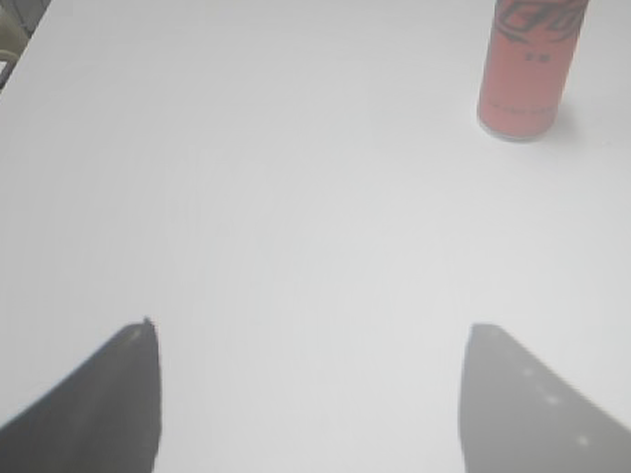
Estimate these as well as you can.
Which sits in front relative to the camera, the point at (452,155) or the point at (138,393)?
The point at (138,393).
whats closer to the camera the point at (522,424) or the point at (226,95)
The point at (522,424).
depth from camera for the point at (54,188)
About 0.475 m.
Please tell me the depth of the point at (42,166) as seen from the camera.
About 0.490 m.
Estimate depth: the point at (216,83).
About 0.549 m.
